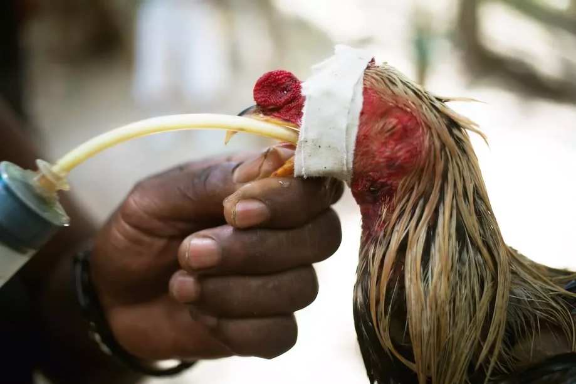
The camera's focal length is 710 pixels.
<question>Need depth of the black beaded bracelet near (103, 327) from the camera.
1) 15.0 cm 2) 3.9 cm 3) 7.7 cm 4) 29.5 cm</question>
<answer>4</answer>
